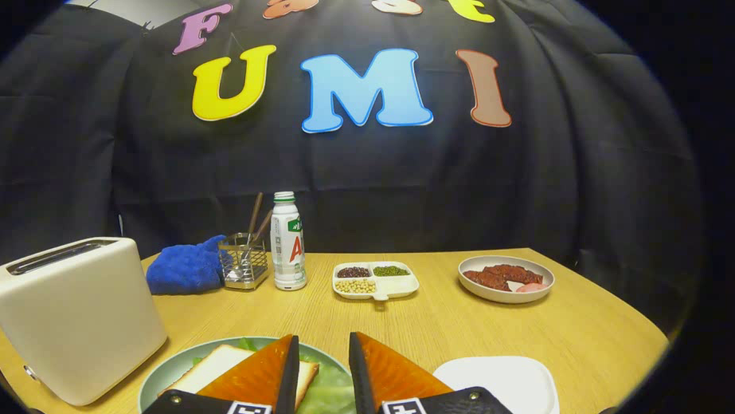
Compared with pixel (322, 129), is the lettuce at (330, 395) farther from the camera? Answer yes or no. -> No.
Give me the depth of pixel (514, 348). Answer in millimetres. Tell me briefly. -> From the viewpoint of this photo, pixel (514, 348) is 257mm away.
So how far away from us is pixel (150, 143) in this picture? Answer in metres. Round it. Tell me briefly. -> In this image, the depth of pixel (150, 143) is roughly 0.68m.
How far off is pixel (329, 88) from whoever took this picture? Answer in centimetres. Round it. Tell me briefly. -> Pixel (329, 88) sits 68cm from the camera.
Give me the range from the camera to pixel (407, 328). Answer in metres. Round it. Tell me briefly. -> The z-distance from the camera to pixel (407, 328) is 0.33m.
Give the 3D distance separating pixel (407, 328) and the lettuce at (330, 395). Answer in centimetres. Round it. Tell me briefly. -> The 3D distance between pixel (407, 328) and the lettuce at (330, 395) comes to 19cm.
